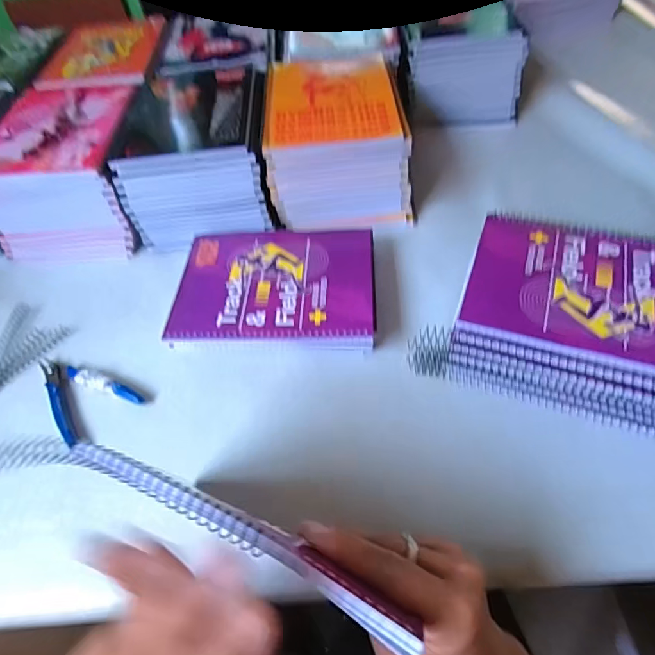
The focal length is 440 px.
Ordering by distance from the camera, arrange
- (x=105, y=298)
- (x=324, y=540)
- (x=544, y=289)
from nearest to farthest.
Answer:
(x=324, y=540)
(x=544, y=289)
(x=105, y=298)

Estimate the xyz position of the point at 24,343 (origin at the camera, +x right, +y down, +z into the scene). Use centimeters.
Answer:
(-32.1, 1.7, 47.0)

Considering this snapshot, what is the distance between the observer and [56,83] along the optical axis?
0.590 m

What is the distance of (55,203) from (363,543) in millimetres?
498

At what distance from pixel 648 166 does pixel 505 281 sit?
35.2 cm

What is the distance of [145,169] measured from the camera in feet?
1.555

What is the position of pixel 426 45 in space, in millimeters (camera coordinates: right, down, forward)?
(145, -413, 649)

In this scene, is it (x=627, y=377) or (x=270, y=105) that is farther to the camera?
(x=270, y=105)

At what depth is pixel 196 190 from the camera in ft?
1.620

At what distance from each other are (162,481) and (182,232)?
368mm

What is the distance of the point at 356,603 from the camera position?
191mm

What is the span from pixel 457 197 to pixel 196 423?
0.424m

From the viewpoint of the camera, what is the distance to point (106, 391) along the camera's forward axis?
420 mm

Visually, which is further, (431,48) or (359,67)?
(431,48)

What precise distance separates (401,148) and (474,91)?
10.91 inches

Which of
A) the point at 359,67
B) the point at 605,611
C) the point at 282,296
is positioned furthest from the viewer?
the point at 605,611

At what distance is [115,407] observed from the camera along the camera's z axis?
16.19 inches

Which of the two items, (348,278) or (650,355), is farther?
(348,278)

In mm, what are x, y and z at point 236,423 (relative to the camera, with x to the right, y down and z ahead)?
(-82, 88, 403)

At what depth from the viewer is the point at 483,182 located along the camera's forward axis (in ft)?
1.959

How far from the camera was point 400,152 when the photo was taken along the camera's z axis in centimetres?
47.5

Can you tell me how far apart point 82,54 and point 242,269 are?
45.3cm

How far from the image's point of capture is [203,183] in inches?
19.32
